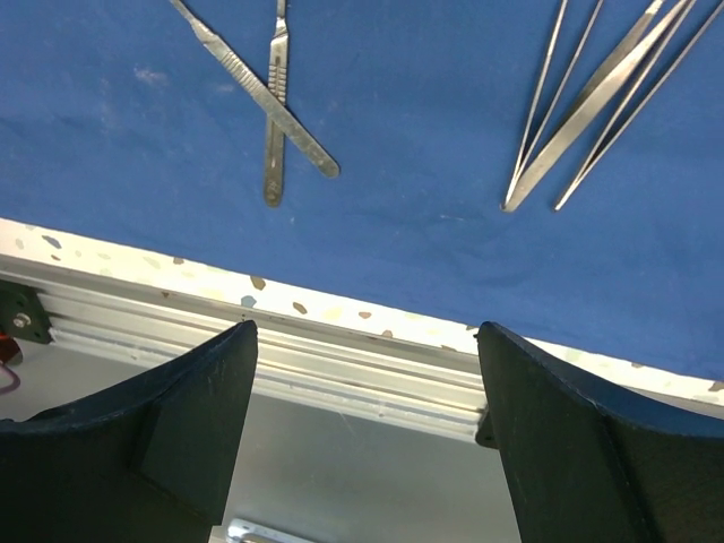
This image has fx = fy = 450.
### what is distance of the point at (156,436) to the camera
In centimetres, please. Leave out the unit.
7.9

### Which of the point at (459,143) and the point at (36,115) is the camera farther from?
point at (36,115)

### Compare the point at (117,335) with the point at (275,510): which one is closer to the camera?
point at (117,335)

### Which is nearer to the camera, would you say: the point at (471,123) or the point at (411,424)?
point at (471,123)

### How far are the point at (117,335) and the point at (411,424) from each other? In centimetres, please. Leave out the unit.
28.6

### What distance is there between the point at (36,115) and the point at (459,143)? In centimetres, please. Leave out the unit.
26.0

